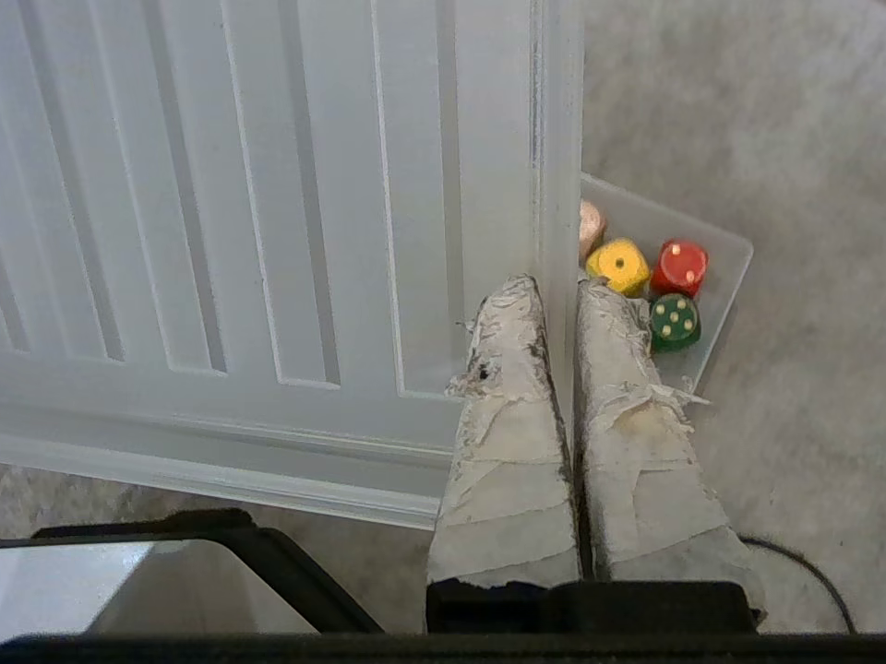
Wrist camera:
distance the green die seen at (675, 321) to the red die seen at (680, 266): 5.8 cm
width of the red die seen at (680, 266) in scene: 5.0 cm
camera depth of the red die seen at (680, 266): 59.6 cm
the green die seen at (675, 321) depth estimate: 58.6 cm
